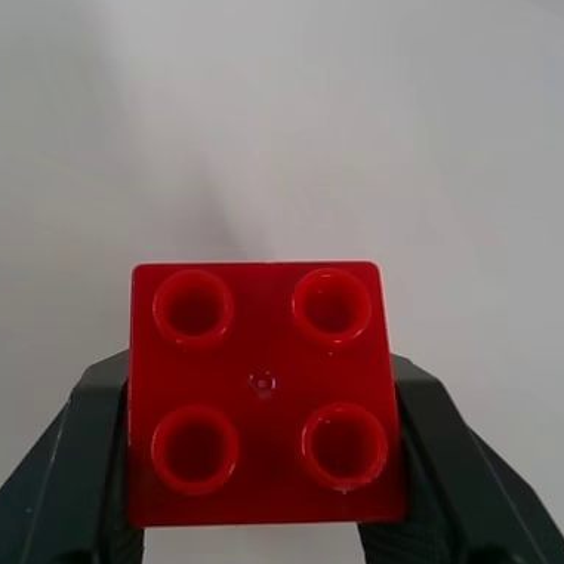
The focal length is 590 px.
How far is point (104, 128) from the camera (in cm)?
14.5
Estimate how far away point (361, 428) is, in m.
0.069
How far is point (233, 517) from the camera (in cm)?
6.8
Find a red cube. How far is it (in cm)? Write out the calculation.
Location: (264, 409)
Edges: (128, 395), (393, 389)
Apparent span = sqrt((393 - 128)^2 + (395 - 389)^2) = 265 px
Physical span: about 3.3 cm
Distance from the camera = focal length * physical span / apparent span = 590 * 3.3 / 265 = 7.3 cm
